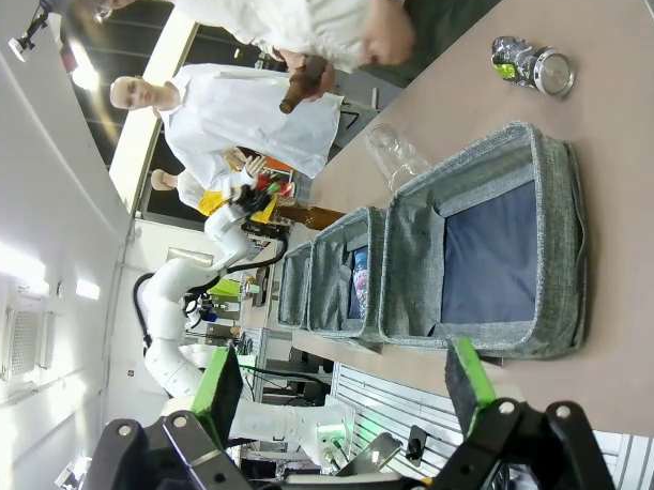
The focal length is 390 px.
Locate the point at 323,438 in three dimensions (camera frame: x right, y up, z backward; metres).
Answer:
(-0.010, -0.547, -1.007)

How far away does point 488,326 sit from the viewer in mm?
432

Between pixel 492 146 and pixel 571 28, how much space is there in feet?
0.670

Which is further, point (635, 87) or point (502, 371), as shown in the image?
point (502, 371)

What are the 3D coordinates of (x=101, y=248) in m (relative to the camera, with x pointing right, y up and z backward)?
(-2.768, -0.039, -4.209)

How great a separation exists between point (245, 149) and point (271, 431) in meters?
1.206

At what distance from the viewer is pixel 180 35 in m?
3.547

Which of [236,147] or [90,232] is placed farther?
[90,232]

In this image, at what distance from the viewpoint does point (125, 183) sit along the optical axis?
15.058 feet

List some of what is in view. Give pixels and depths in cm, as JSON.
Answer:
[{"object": "black can", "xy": [530, 65], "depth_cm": 37.3}]

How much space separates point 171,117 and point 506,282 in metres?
1.451

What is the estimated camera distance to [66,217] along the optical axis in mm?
3113

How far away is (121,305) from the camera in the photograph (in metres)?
4.679

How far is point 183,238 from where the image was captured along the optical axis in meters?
5.160

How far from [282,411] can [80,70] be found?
347.8cm

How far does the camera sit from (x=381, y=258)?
2.002 feet

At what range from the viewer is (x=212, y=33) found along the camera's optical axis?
11.851ft

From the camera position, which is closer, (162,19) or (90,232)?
(162,19)
